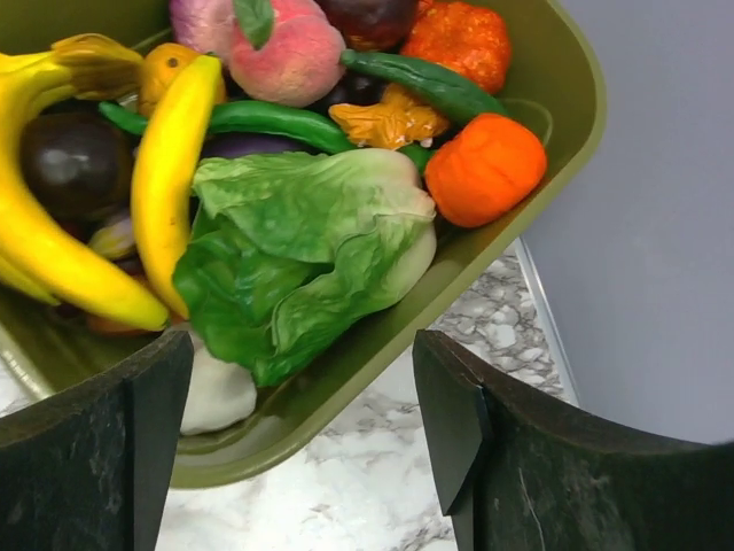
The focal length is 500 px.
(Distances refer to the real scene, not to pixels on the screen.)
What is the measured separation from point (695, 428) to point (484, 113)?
0.312 meters

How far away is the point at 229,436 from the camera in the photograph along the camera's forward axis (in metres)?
0.258

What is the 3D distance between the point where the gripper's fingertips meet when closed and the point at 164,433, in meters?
0.048

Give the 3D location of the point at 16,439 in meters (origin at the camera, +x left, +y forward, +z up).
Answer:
(0.051, 0.067, -0.024)

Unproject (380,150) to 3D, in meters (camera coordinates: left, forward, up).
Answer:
(-0.007, 0.304, 0.075)

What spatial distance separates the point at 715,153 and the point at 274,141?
309 millimetres

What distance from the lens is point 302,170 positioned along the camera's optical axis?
0.885 feet

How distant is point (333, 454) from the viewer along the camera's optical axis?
1.259ft

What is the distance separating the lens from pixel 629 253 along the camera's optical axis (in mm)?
444

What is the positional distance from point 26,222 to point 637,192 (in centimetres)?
43.5

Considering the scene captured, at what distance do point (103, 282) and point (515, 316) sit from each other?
1.184 ft

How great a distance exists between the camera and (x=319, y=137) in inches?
12.39

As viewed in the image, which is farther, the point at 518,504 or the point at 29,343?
the point at 29,343

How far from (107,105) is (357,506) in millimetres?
327

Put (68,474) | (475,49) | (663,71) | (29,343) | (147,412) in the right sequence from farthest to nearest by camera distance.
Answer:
(663,71) → (475,49) → (29,343) → (147,412) → (68,474)

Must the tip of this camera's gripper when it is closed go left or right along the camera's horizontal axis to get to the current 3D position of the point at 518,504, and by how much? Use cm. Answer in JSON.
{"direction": "right", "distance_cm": 4.2}

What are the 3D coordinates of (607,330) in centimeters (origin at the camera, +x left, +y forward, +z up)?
(-22.1, 47.8, -5.1)

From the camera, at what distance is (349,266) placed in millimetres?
233

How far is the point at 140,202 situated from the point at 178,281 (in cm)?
4.8

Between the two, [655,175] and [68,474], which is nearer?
[68,474]

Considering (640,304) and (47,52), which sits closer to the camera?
(47,52)

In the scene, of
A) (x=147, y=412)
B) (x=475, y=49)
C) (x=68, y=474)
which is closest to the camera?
(x=68, y=474)

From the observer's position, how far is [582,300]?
19.52 inches

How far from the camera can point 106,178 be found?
0.851 feet

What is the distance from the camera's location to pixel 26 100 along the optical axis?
24.3 centimetres

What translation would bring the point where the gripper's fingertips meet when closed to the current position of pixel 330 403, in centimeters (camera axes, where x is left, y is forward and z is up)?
(-0.3, 7.4, -3.8)

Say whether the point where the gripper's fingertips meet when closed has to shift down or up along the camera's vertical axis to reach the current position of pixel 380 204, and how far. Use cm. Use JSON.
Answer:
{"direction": "up", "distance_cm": 5.8}
